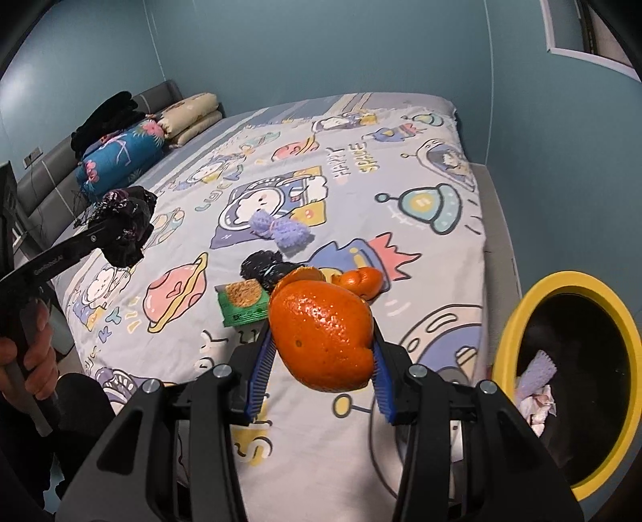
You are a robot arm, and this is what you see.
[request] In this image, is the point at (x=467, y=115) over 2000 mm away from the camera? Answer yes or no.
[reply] no
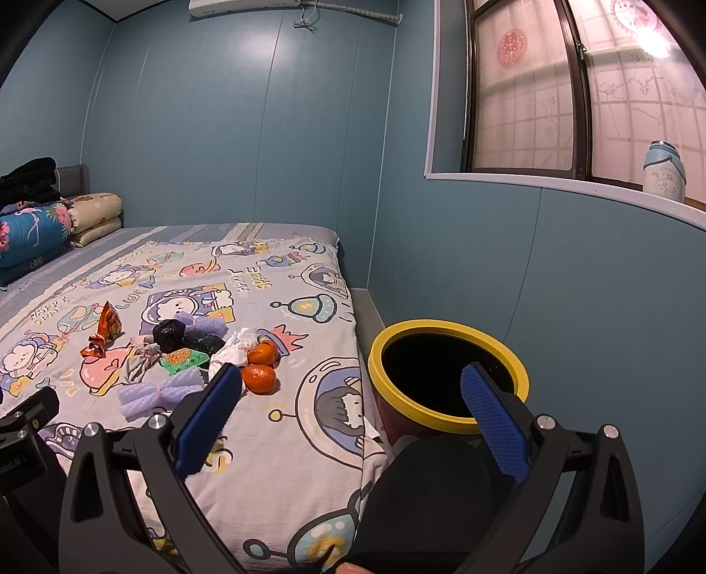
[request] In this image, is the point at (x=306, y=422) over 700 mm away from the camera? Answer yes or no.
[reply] no
